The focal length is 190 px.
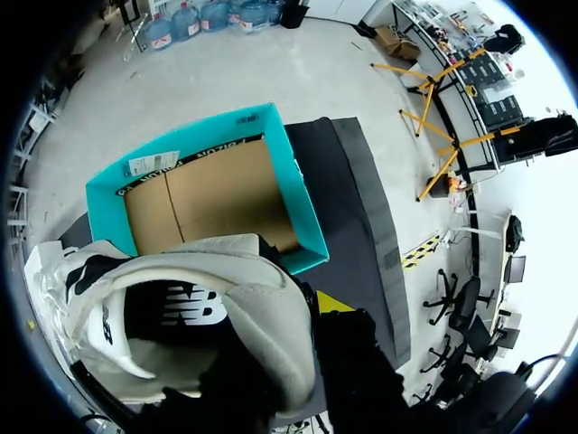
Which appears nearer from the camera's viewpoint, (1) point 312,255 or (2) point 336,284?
(1) point 312,255

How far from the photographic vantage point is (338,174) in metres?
0.473

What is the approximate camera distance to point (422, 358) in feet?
5.592

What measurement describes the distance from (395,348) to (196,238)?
2.493ft

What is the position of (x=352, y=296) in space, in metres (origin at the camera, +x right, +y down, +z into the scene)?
(0.139, 0.203, 0.485)

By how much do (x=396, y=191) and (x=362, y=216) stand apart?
1205 millimetres

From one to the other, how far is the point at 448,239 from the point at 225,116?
7.646 ft

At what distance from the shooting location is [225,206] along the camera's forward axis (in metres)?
0.392

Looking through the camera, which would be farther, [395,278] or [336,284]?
[395,278]

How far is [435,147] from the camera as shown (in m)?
1.680

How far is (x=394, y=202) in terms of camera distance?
1.464 m

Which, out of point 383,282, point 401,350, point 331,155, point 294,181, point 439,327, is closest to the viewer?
point 294,181

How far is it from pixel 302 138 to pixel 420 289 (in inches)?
74.06

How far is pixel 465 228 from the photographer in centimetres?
152.7

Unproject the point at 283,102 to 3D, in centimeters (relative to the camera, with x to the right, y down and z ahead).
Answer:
(-14.6, -90.2, 121.8)

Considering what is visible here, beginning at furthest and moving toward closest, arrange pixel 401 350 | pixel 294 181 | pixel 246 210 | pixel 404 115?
pixel 404 115, pixel 401 350, pixel 246 210, pixel 294 181

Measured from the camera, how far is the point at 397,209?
1474 mm

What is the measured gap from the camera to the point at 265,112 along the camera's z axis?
290mm

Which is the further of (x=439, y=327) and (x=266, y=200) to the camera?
(x=439, y=327)

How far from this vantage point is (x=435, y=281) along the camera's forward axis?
1.662 meters

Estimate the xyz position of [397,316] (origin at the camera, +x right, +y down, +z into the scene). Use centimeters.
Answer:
(32.9, 32.5, 53.8)

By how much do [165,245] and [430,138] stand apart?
2.429 m

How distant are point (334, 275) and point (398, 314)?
12.43 inches
